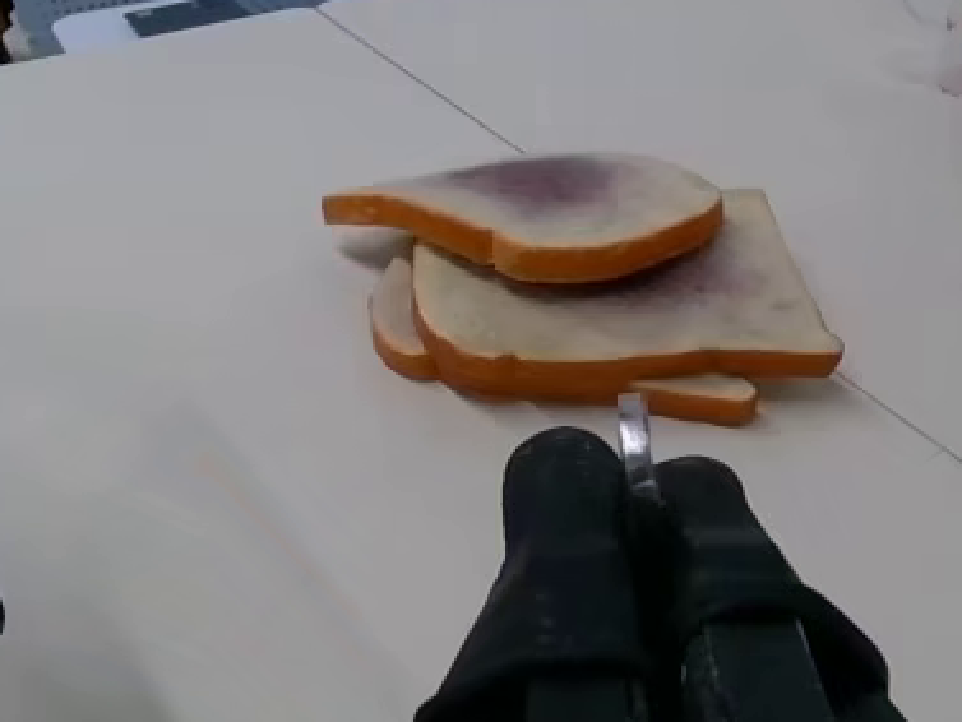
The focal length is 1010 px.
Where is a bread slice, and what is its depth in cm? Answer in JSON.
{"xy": [567, 220], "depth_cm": 35.2}
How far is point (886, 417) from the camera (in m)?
0.334
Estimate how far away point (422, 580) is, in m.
0.281
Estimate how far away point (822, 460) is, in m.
0.319
